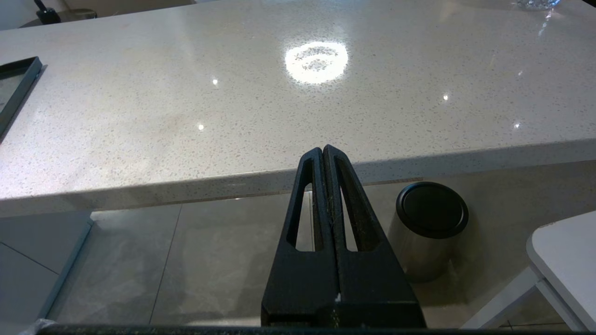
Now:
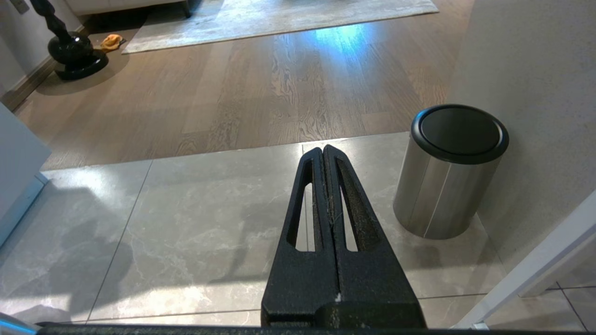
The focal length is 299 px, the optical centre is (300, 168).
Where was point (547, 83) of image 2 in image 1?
[494, 182]
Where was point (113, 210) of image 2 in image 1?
[153, 251]
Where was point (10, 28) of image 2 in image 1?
hidden
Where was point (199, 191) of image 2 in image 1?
[224, 235]
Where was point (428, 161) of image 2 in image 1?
[407, 231]
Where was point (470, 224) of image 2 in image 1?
[446, 269]
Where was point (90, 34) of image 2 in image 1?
hidden
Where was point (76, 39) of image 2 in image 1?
hidden
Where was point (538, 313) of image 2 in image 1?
out of view
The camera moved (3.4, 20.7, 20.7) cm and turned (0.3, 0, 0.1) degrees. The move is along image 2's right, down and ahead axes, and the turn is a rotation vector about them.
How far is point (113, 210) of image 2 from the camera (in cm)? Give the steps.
Same point in image 1: (153, 251)
Lens distortion: small
With the camera's turn undone = (153, 251) rotated by (-0.3, 0, -0.1) degrees = (153, 253)
Disparity in y = 253 − 210 = 43 px
Pixels from centre = 253 − 168 = 85 px
Depth = (focal length × move down − pixels from centre × move ahead) ÷ disparity = (299 × 20.7 − 85 × 20.7) ÷ 43 = (6189.3 − 1759.5) ÷ 43 = 4429.8 ÷ 43 = 103.0 cm
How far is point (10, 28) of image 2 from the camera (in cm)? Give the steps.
Same point in image 1: hidden, so can't triangulate
Depth ≈ 157.2 cm
